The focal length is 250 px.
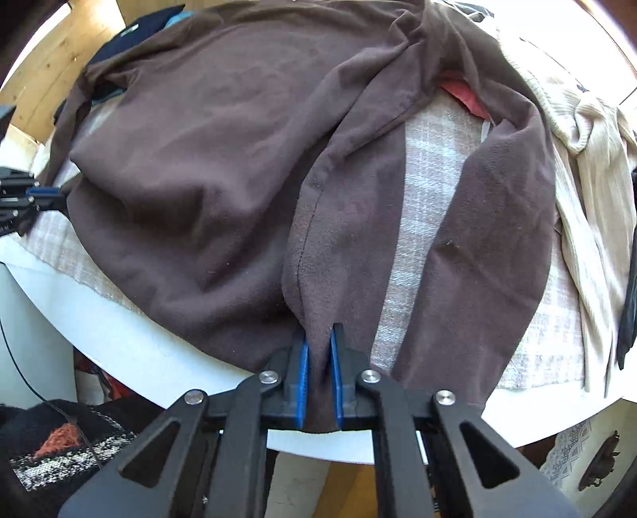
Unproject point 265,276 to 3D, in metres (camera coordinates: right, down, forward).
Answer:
(-0.028, 0.005, 0.127)

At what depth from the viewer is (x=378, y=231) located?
0.456ft

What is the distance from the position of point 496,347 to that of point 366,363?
0.111 metres

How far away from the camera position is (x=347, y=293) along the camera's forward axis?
128mm

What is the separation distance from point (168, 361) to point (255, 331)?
0.077 metres

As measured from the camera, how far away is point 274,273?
0.419ft

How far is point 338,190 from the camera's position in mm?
134

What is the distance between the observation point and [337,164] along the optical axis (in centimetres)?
13.8

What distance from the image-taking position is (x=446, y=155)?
0.149 metres

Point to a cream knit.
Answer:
(589, 131)

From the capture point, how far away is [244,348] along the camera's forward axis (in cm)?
12.8

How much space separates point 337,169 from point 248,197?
55mm

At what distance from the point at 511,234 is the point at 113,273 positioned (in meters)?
0.272

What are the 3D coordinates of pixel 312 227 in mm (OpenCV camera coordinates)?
(-3, -19, 121)

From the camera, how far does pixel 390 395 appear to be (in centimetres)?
6.6
